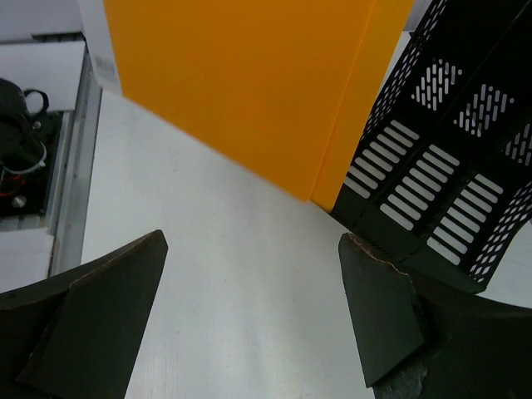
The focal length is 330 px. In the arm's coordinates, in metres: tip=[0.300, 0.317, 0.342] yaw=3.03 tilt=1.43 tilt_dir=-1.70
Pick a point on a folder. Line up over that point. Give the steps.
Folder: at (249, 83)
Spot straight below the gripper: (243, 342)
Offset right in the picture ≈ -0.005 m
Offset up in the picture ≈ 0.103 m
Picture right, in the arm's axes = (cos(yaw), sin(yaw)) = (cos(3.03), sin(3.03)) = (-0.994, 0.111)
Picture up, in the arm's axes = (-sin(yaw), cos(yaw)) = (-0.111, -0.994)
Move = offset right · picture right + offset up · picture up = -0.005 · (-0.994, 0.111) + 0.103 · (-0.111, -0.994) = (-0.006, -0.103) m
Target = tip + move = (0.300, 0.317) + (-0.006, -0.103) = (0.294, 0.214) m
Length of the move = √((-0.006)² + (-0.103)²) = 0.103 m
Lined up before the move (within 0.02 m)? 0.103 ≥ 0.02, so no
